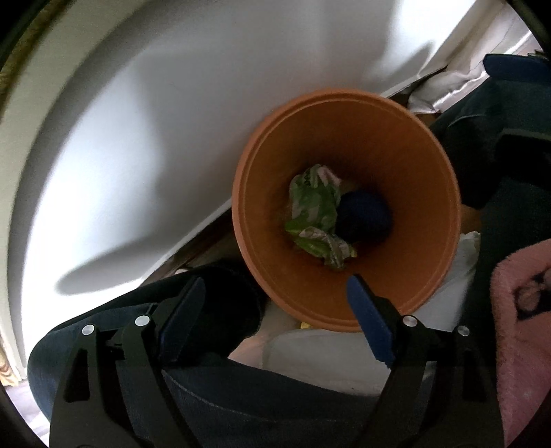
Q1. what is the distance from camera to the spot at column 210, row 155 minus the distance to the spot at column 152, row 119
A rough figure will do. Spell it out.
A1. ninety-two millimetres

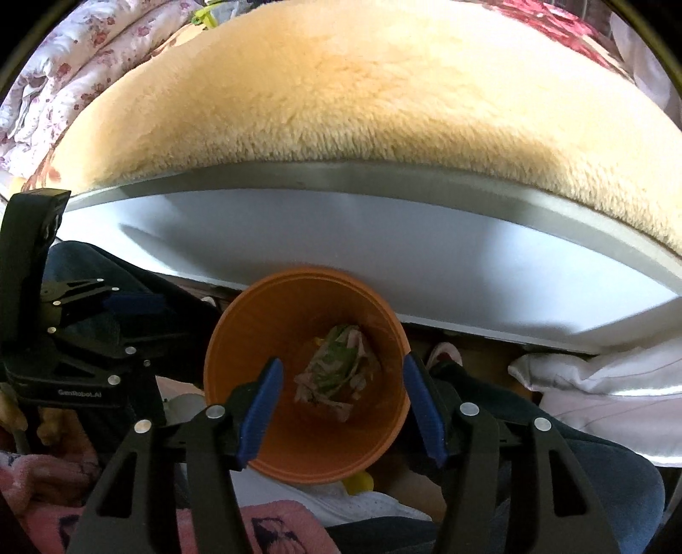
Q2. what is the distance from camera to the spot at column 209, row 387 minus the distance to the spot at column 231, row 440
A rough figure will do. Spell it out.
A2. one hundred ninety-nine millimetres

